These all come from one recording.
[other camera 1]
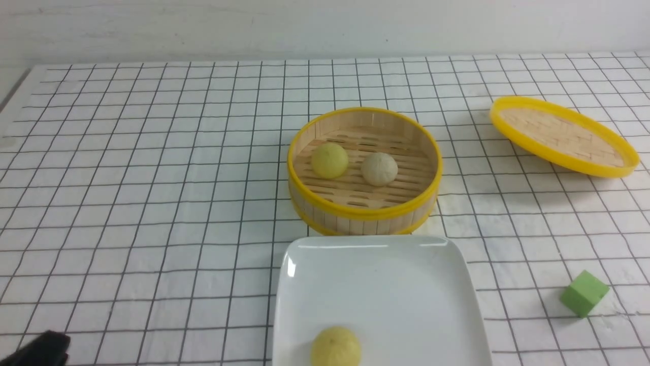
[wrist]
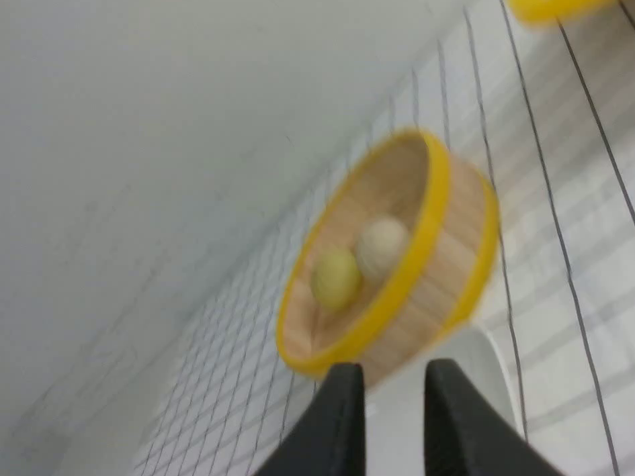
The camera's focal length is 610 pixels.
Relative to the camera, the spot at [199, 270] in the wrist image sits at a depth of 100.2 cm.
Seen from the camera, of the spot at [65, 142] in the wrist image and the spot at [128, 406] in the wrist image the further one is the spot at [128, 406] in the wrist image.
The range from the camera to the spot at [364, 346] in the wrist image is 41.3 cm.
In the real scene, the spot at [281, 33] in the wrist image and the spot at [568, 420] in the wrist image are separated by 62.2 cm, point to point.
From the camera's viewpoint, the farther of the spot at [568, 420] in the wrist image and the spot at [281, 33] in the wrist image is the spot at [281, 33] in the wrist image.
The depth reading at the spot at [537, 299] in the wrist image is 34.7 cm.
